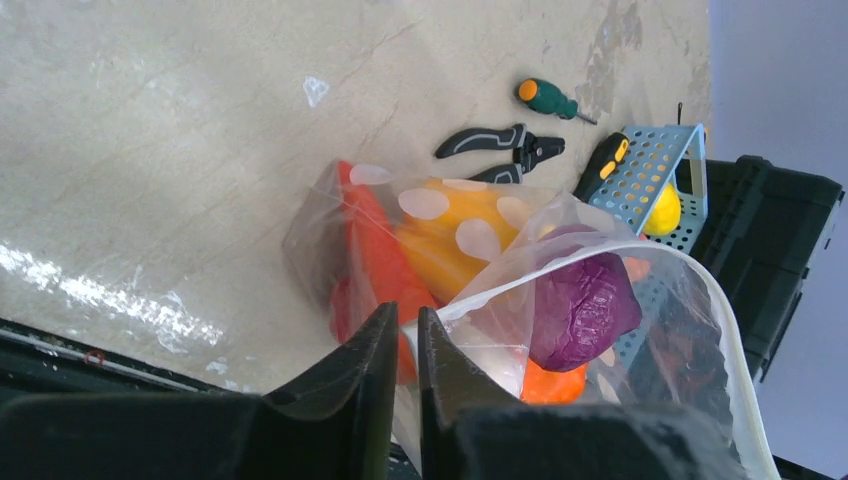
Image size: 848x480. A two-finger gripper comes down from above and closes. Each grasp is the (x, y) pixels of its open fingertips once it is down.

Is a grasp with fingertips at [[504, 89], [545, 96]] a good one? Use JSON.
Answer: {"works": false, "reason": "finger_hits_object"}

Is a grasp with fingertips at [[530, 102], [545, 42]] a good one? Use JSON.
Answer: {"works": false, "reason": "finger_hits_object"}

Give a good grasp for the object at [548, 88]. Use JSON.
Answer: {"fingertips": [[534, 126], [548, 76]]}

